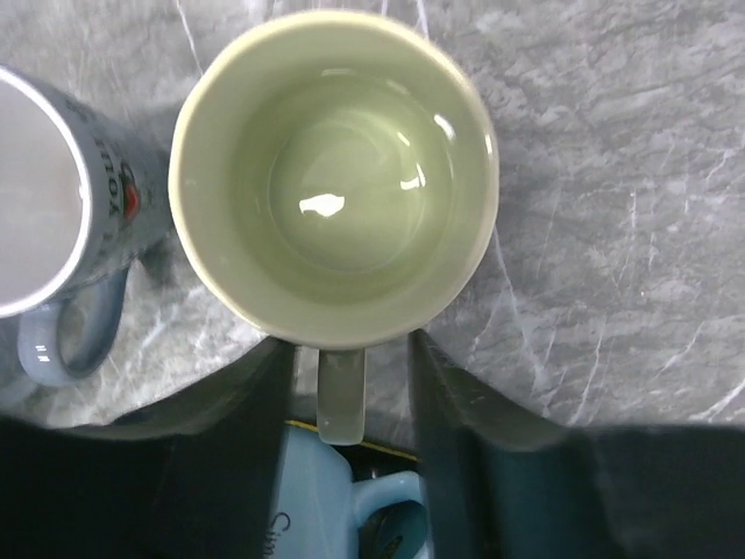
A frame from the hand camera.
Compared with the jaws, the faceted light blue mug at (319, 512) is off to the left.
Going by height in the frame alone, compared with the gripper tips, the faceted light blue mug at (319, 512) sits lower.
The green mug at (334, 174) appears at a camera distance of 18.1 cm.
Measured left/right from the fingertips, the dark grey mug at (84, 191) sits 7.0 cm left.
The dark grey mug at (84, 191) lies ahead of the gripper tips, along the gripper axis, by 1.2 cm.
